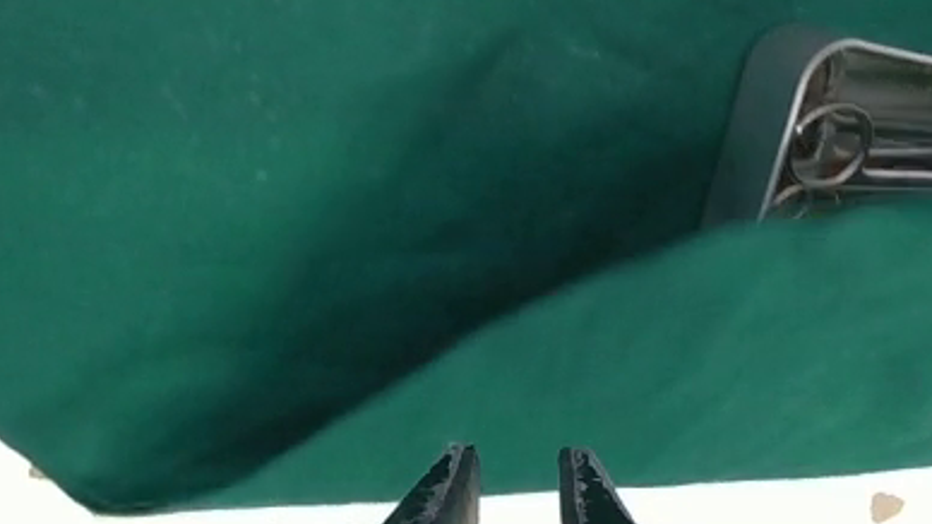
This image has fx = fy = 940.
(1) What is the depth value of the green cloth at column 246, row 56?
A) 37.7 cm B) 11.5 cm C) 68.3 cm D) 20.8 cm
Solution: D)
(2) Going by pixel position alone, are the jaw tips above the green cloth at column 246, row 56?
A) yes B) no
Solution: B)
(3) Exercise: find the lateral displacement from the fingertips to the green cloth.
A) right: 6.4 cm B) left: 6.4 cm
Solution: B)
